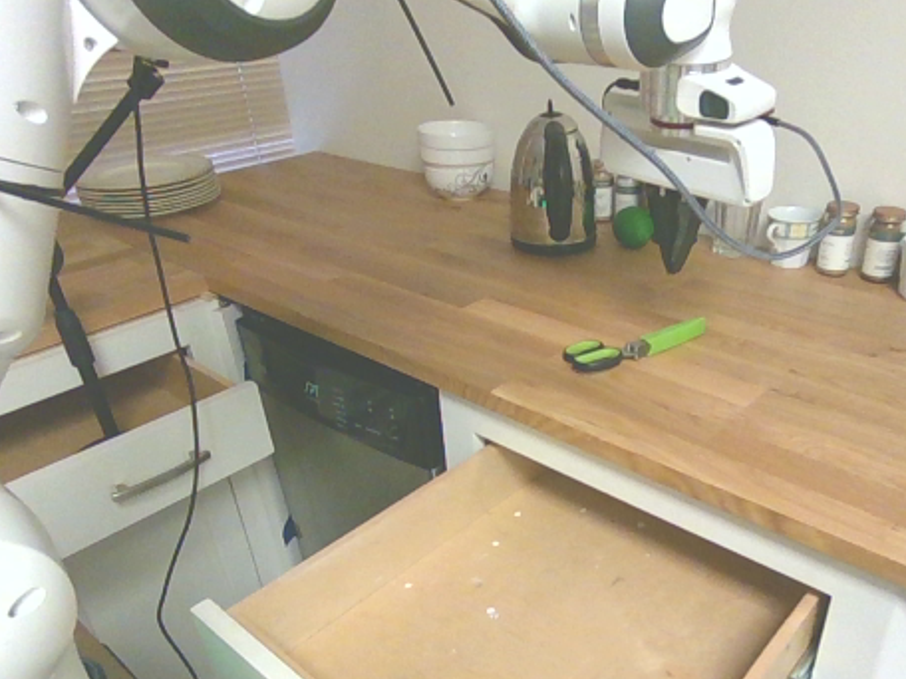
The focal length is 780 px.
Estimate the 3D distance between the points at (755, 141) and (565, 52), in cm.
18.9
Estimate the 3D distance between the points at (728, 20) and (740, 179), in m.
0.138
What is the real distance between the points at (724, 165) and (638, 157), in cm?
10.6
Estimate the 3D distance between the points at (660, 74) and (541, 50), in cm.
11.2
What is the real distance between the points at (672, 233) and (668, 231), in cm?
0.5
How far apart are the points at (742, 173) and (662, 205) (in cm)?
11.3
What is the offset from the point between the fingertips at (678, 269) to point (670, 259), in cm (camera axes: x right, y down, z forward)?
-1.1, -0.8, -1.2
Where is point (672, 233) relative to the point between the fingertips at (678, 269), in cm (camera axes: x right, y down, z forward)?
-1.2, -3.2, -3.0
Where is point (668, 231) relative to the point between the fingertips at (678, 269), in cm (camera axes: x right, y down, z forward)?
-1.5, -3.5, -2.8
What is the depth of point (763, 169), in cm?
72.4
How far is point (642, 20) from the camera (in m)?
0.612
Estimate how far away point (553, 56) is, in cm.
69.7
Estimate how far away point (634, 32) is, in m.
0.618
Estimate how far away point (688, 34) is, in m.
0.640
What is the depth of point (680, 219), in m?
0.815
